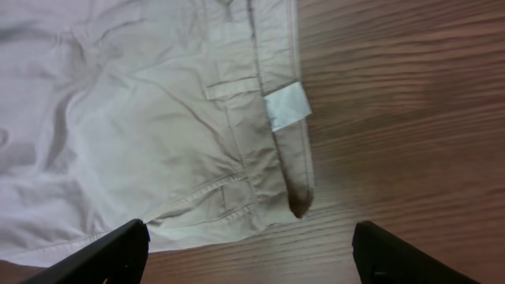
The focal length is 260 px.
<question>From the tips of the fingers, how far is it to the small white label seen at (288, 106), in cm? No need to be exact. Number only.</question>
<answer>19</answer>
<question>Say whether the arm needs to shift left or right to align with the cloth seen at (139, 77).</question>
<answer>left</answer>
<question>up or down in the picture so the gripper points at the cloth seen at (139, 77)</question>
<answer>up</answer>
<question>If the hand keeps moving straight where it points, how far until the fingertips are level with the cloth seen at (139, 77), in cm? No need to be exact. Number only.</question>
<answer>21</answer>
